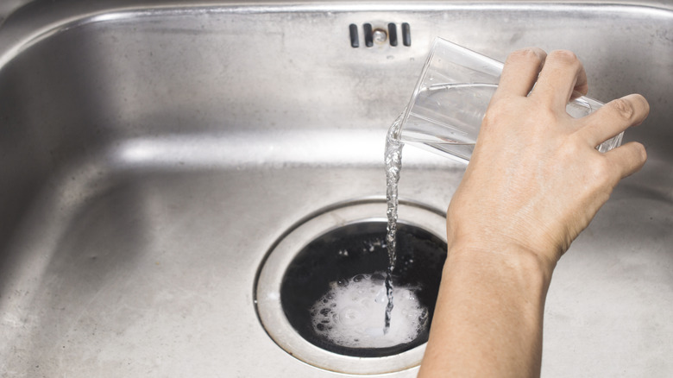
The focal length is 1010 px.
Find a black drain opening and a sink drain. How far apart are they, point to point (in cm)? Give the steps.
Black drain opening: at (360, 261), depth: about 57.9 cm
Sink drain: at (351, 288), depth: about 56.5 cm
Gap in the image plane: about 1.5 cm
Depth gap = 57.9 - 56.5 = 1.4 cm
Distance = sqrt(gap in the image plane^2 + depth gap^2) = sqrt(1.5^2 + 1.4^2) = 2.1 cm
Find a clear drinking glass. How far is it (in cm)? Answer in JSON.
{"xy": [461, 102], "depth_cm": 49.2}
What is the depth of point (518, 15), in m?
0.579
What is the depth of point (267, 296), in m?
0.552
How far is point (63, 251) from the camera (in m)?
0.581
